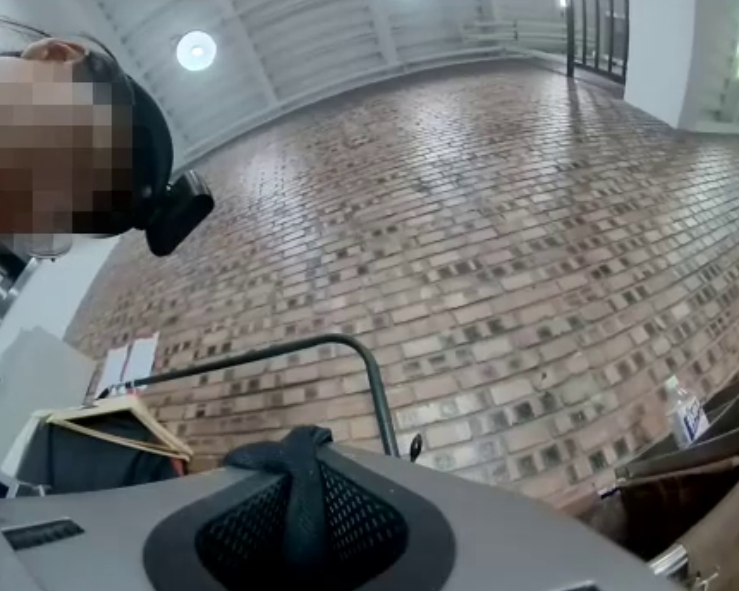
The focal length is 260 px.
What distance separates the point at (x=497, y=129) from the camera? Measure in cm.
154.1 cm
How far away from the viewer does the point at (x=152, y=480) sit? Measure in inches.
18.6 in
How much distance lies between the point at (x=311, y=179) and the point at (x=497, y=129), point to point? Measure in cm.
127.0 cm
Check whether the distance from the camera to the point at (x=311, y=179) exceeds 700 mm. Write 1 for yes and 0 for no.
1
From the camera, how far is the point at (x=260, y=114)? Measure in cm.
327.6 cm
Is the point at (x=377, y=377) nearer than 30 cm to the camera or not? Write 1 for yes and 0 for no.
0
